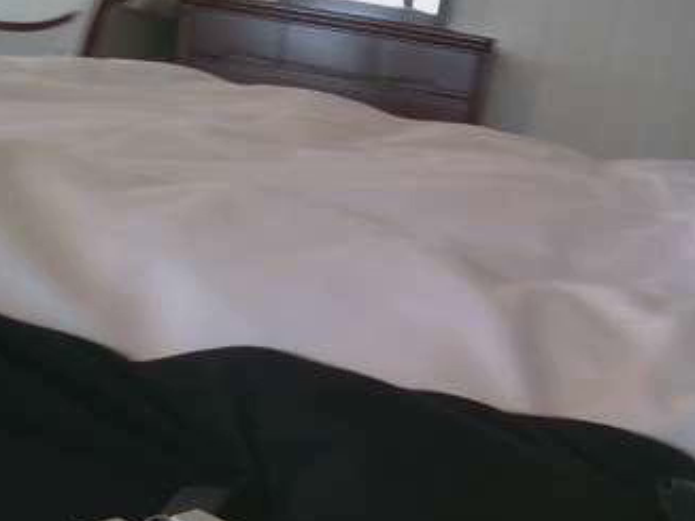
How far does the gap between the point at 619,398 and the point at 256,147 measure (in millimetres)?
402

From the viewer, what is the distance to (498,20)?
340.3 centimetres

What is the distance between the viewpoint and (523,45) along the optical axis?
11.157 feet

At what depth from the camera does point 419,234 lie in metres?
0.434

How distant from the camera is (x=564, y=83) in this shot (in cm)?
339.4

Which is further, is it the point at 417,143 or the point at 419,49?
the point at 419,49

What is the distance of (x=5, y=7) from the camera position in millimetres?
3795

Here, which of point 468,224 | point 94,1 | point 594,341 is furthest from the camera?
point 94,1

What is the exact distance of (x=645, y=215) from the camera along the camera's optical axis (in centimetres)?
61.0

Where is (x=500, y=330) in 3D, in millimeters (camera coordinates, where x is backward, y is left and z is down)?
(-280, -52, 24)

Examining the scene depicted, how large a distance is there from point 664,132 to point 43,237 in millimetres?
3386

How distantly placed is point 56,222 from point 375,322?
0.132m

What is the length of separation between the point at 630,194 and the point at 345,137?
0.996 feet

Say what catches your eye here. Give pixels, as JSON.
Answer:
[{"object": "clothes", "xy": [11, 424]}]

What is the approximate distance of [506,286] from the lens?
0.335 m

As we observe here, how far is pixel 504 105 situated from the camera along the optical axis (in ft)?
11.343

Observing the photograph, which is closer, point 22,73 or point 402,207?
point 402,207

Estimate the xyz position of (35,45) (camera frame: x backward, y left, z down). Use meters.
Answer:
(-3.646, 1.296, -0.895)
